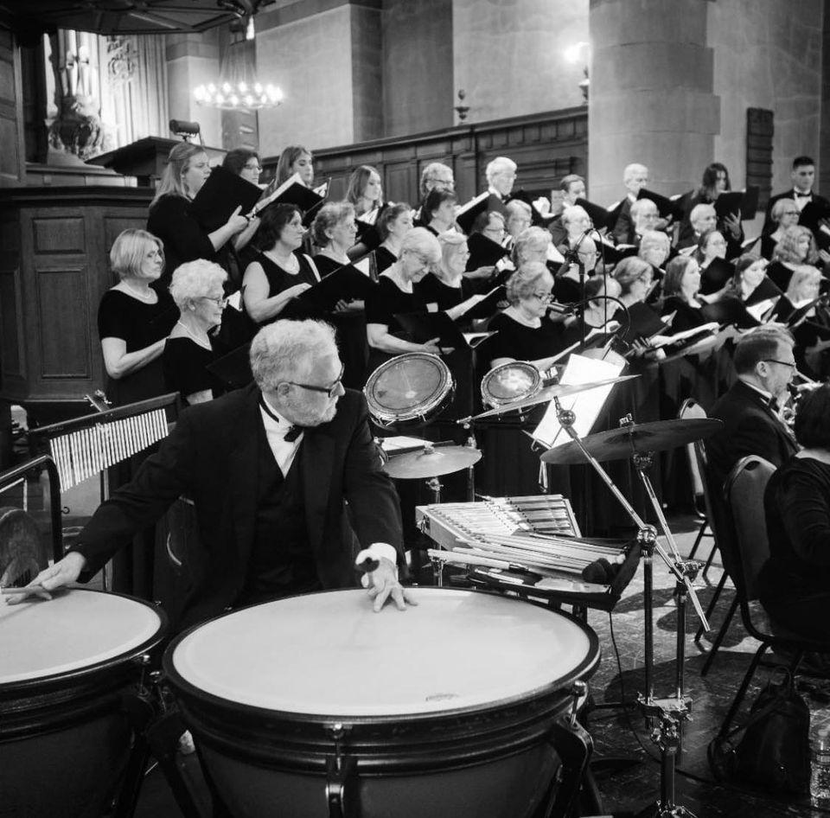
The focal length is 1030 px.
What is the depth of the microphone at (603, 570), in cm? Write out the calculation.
Opposite edges: (582, 571), (618, 571)
Real span across the view ≈ 8.2 cm
Apparent span = 618 - 582 = 36 px
Depth = focal length * real span / apparent span = 1030 * 8.2 / 36 = 234.6 cm
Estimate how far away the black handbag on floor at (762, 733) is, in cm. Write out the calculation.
Opposite edges: (788, 676), (788, 798)
Real span across the view ≈ 33.9 cm
Apparent span = 798 - 676 = 122 px
Depth = focal length * real span / apparent span = 1030 * 33.9 / 122 = 286.2 cm
